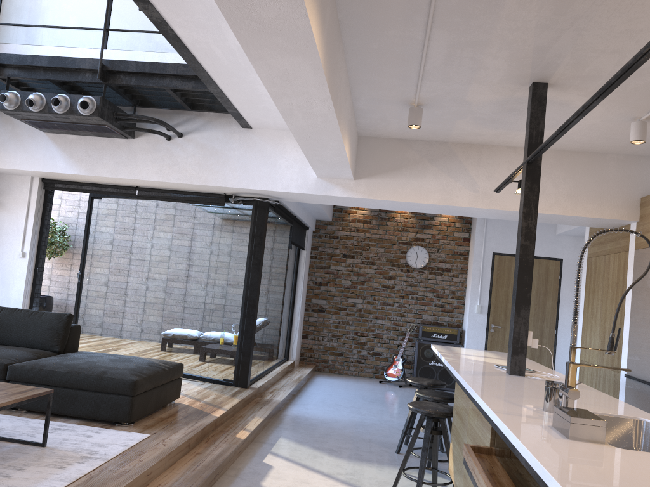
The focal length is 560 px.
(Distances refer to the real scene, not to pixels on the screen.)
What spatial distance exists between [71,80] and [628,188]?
17.2 feet

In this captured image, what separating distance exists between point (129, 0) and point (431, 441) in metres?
4.53

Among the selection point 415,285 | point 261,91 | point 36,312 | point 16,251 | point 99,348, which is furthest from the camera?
point 415,285

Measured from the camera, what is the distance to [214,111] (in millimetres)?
5681

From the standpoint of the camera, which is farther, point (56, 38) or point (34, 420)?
point (56, 38)

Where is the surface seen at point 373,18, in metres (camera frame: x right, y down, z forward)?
(0.27, -1.30, 3.13)

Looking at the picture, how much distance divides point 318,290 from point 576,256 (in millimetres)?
3922

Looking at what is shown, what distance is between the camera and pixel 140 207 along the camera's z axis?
680 cm

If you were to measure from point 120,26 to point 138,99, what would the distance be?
72 cm

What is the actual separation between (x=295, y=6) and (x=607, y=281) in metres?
4.88

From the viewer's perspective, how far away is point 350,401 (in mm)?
6860

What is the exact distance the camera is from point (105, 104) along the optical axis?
515 centimetres

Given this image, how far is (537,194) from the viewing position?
373cm

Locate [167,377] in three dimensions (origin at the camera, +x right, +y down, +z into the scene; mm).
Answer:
(-1300, 1039, 4657)

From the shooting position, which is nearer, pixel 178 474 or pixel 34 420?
pixel 178 474

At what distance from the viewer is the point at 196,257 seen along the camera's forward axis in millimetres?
6413

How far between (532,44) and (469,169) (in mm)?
2183

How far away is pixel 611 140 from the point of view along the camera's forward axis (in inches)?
192

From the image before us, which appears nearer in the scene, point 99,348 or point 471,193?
point 471,193

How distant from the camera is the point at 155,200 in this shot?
6195 mm

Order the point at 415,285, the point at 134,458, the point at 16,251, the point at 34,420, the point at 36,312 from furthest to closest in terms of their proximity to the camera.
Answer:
the point at 415,285 → the point at 16,251 → the point at 36,312 → the point at 34,420 → the point at 134,458

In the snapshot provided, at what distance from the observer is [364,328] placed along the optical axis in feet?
29.4

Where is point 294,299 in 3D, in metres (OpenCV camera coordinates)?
(-0.47, 0.73, 8.61)
